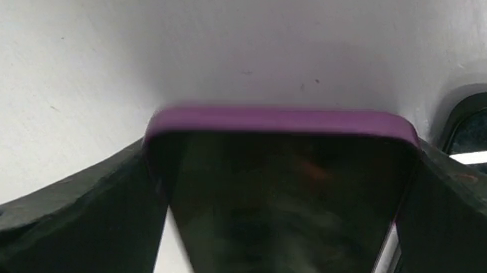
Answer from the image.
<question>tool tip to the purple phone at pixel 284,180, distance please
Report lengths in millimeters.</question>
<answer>I estimate 16 mm.</answer>
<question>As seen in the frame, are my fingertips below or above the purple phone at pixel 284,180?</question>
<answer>The fingertips appear above the purple phone at pixel 284,180 in the frame.</answer>
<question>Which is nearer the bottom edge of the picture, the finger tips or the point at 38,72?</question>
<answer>The finger tips are closer to the bottom edge than the point at 38,72.</answer>
